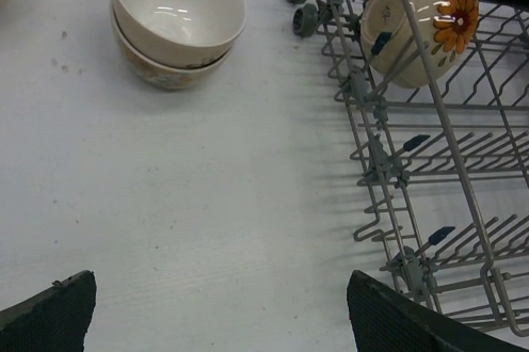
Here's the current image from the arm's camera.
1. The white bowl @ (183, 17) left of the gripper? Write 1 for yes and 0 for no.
1
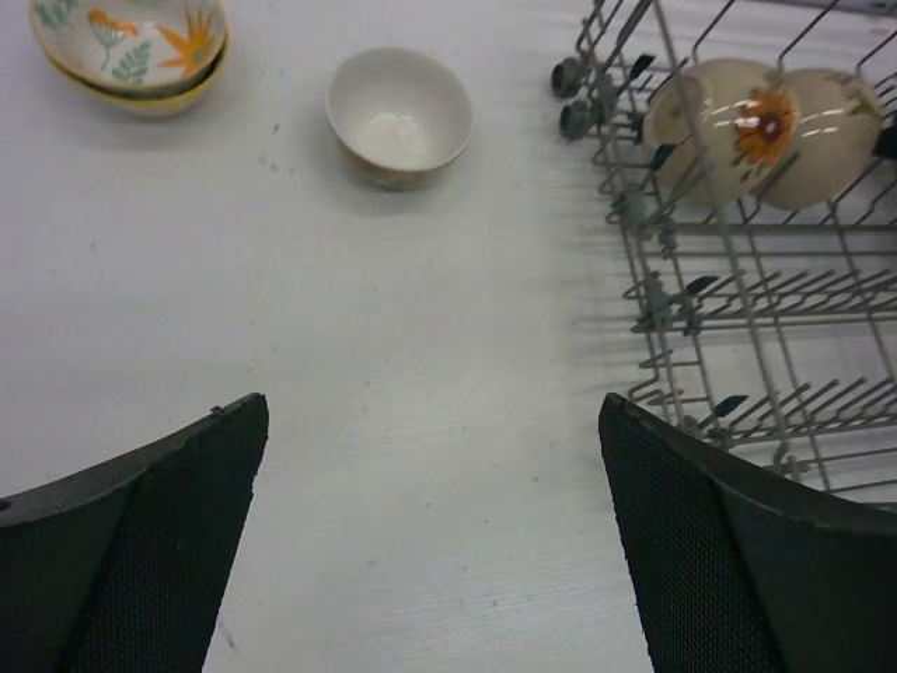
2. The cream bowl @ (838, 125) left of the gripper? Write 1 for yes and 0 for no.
0
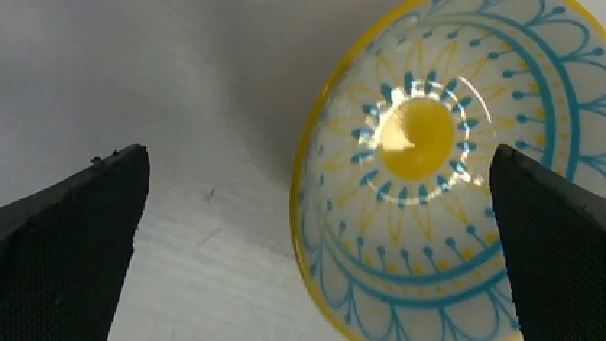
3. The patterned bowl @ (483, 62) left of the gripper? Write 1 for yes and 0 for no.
0
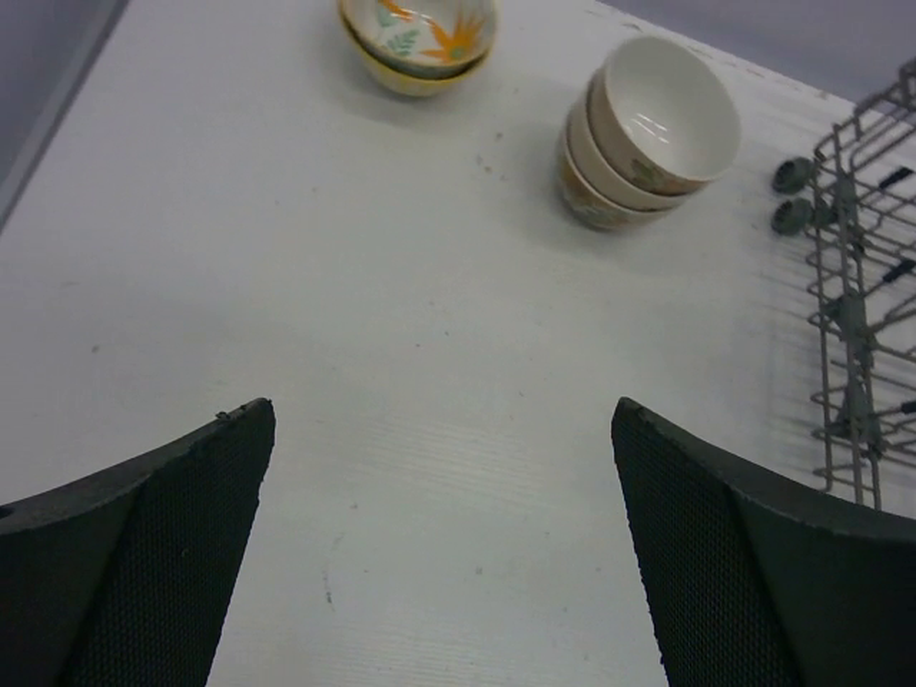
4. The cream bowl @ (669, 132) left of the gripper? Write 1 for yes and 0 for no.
0
